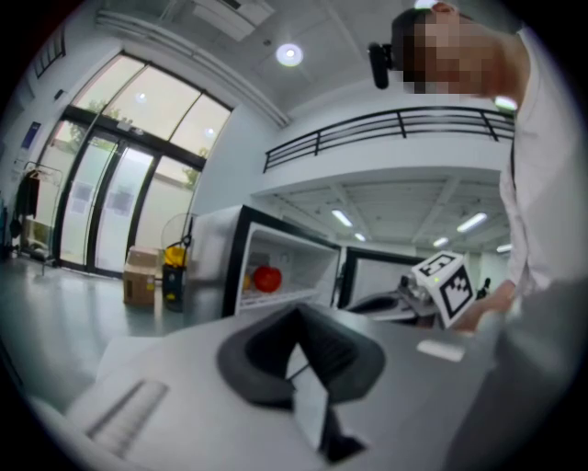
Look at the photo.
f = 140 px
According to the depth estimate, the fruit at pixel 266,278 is 35 cm from the camera.
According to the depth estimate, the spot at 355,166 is 170 cm from the camera.
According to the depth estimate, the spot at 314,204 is 364 cm from the camera.
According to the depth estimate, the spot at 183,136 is 201 cm from the camera.
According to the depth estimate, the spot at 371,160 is 158 cm from the camera.
